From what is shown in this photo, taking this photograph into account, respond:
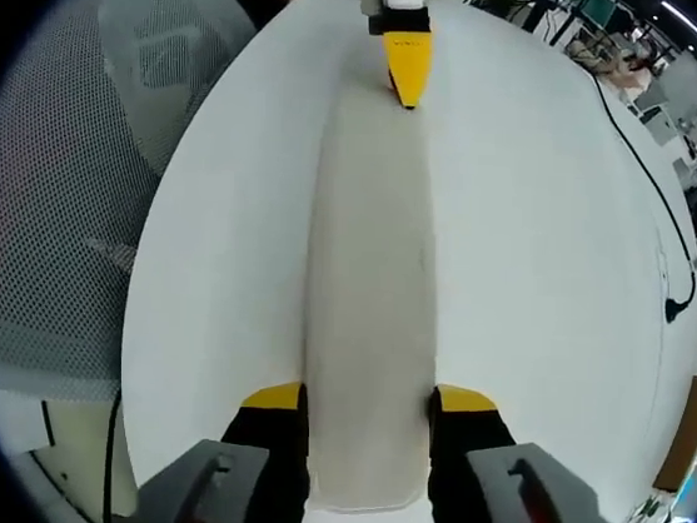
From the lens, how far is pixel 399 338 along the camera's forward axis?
0.110 meters

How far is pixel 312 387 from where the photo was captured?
0.341 feet

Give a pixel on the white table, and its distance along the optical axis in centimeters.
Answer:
(537, 264), 14.8 centimeters

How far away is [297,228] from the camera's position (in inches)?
5.62

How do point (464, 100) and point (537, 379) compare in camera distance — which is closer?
point (537, 379)

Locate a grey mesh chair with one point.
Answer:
(74, 177)

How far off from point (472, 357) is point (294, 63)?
263 millimetres

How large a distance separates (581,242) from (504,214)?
0.295 ft

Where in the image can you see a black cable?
[650, 177]

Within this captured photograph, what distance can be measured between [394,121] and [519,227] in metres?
0.109

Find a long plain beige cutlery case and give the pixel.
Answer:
(368,264)

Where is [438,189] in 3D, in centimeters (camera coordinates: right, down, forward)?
(5.6, -4.6, 15.5)

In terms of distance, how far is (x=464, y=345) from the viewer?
13.2 cm

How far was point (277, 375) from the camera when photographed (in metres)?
0.123

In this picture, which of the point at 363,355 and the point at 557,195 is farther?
the point at 557,195

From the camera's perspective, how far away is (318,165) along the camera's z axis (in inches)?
5.97

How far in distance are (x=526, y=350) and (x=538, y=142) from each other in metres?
0.188

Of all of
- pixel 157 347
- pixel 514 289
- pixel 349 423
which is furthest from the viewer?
pixel 514 289

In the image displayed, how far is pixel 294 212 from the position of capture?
145 millimetres

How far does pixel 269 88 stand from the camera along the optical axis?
171 mm

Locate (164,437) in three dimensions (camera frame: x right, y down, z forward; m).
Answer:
(-0.116, 0.106, 0.106)
